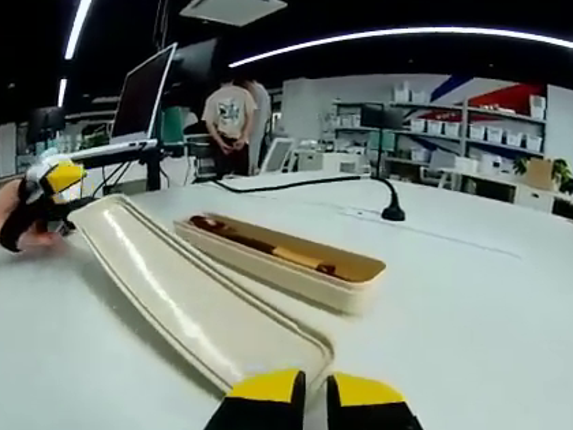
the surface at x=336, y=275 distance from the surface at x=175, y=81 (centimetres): 196.2
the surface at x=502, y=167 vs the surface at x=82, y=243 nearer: surface at x=82, y=243
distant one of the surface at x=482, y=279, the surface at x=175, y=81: surface at x=175, y=81
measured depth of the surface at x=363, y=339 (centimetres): 15.4
